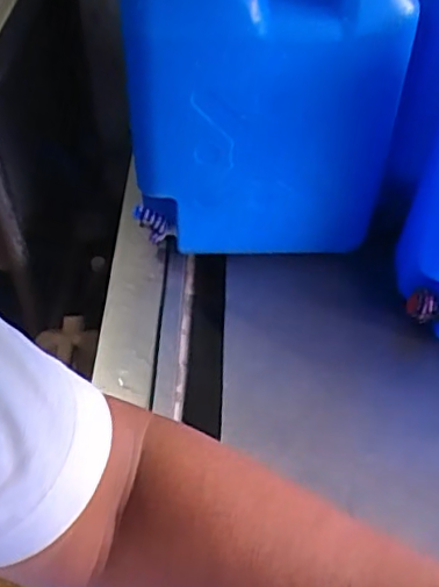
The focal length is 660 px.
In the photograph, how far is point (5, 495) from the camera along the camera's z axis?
24.8cm

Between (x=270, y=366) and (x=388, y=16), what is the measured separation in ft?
1.438

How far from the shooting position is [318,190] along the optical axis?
862mm

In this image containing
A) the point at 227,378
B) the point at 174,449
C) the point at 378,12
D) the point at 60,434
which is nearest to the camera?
the point at 60,434

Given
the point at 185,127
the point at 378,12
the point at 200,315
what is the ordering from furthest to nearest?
1. the point at 200,315
2. the point at 185,127
3. the point at 378,12

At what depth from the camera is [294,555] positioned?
0.288 m

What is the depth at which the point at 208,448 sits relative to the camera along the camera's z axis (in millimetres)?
318

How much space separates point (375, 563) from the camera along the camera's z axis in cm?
28.6

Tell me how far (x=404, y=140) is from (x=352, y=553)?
63.8 cm

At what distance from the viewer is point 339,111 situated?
79.9 cm

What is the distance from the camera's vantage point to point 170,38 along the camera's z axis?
0.698 metres

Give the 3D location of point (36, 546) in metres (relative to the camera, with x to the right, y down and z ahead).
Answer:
(-0.076, 0.105, 0.270)

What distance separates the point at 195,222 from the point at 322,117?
23.2 centimetres

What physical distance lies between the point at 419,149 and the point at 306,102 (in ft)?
0.533

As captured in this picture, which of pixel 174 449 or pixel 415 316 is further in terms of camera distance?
pixel 415 316

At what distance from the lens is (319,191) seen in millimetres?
863

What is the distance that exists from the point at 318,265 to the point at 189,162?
0.252 metres

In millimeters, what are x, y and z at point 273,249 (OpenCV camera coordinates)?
(79, -65, 962)

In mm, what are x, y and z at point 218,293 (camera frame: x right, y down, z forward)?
(-1, 0, 964)

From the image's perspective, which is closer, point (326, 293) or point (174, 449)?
point (174, 449)

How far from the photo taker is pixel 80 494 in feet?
0.896

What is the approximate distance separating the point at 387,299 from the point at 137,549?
67.6cm

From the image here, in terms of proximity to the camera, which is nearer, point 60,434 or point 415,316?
point 60,434
